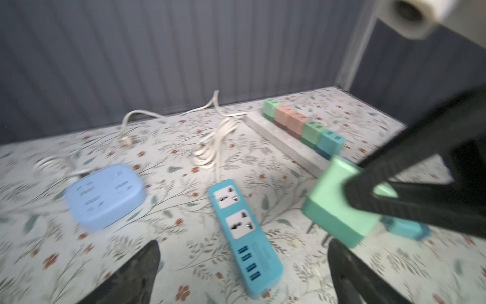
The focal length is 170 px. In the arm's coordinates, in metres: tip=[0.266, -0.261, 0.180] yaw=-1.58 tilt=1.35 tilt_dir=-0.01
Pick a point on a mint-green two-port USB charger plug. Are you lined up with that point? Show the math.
Mint-green two-port USB charger plug: pixel (334, 208)
Spot straight below the gripper: below the image
Error right in the image ≈ 0.063 m
Error up in the image ≈ 0.026 m
Image right, in the arm's axes = (cos(yaw), sin(yaw)) = (cos(-1.58), sin(-1.58)) = (-0.009, -1.000)
Image up, in the arm's axes = (-sin(yaw), cos(yaw)) = (1.000, -0.009)
Move = error right · image right + error up · image up = 0.063 · (-0.009, -1.000) + 0.026 · (1.000, -0.009) = (0.025, -0.063) m
New position = tip + move = (0.266, -0.261) + (0.025, -0.063) = (0.291, -0.324) m
Distance to move = √(0.025² + (-0.063)²) = 0.068 m
Lined up (within 0.02 m)? 0.068 ≥ 0.02, so no
